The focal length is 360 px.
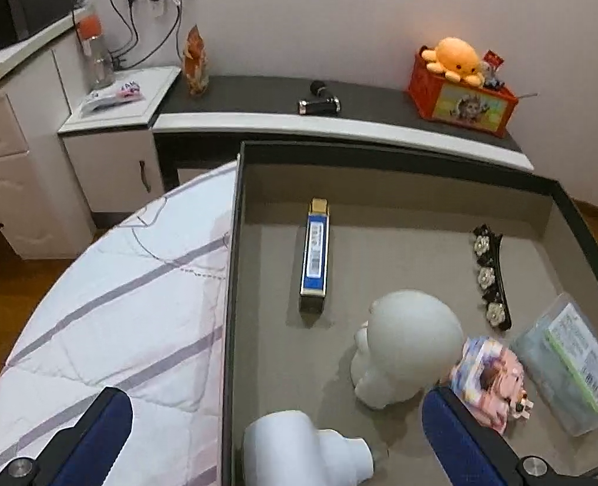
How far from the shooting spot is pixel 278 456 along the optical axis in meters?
0.121

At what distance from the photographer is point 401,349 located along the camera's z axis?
0.143 meters

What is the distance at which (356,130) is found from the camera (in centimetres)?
95.9

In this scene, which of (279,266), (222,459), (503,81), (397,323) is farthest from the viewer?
(503,81)

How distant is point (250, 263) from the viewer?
237 mm

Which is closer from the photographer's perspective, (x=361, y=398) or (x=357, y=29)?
(x=361, y=398)

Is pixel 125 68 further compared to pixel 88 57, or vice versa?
pixel 125 68

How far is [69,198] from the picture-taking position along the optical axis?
0.967 metres

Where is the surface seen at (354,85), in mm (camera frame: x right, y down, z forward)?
(199, -553, 1172)

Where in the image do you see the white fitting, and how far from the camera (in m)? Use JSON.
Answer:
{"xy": [300, 473], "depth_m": 0.116}

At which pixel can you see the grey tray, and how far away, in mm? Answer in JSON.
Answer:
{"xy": [577, 229], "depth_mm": 243}

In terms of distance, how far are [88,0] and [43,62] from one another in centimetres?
34.9

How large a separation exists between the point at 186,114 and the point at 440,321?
0.980m

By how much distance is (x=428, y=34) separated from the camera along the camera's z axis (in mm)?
1038

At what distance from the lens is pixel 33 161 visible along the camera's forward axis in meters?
0.758

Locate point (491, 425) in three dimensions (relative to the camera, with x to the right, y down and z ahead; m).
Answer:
(0.108, 0.095, 0.160)

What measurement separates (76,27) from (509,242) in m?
1.241

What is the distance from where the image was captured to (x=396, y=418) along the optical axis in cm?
17.9

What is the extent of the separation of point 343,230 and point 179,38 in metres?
1.110
